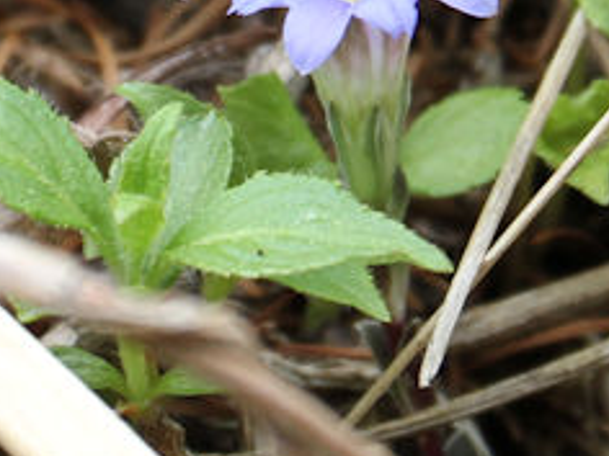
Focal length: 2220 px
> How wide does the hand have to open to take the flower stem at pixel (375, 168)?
0.4 centimetres.
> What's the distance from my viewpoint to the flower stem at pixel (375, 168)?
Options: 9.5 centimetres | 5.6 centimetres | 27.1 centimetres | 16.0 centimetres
16.0 centimetres
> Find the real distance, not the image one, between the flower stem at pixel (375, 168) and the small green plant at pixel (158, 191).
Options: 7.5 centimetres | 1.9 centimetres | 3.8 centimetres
1.9 centimetres
